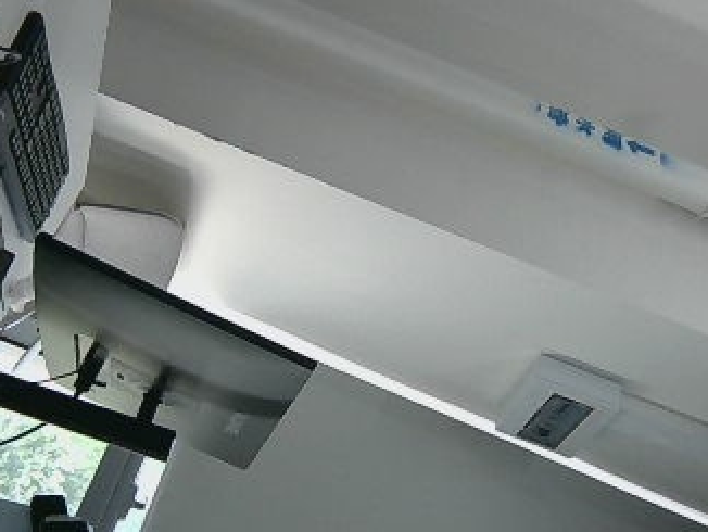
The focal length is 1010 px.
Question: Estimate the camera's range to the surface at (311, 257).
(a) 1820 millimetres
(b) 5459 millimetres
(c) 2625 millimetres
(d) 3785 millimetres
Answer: (c)

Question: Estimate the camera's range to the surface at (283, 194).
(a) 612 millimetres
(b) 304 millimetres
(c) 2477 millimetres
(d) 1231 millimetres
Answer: (c)

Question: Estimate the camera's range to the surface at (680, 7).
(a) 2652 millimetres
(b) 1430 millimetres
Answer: (a)

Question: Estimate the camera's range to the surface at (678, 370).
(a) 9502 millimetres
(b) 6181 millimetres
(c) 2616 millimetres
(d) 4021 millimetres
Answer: (c)

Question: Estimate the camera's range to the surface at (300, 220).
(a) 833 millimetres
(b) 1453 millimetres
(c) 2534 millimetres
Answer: (c)

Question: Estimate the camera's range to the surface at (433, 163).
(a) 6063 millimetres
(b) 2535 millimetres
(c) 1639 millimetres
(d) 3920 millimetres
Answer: (b)

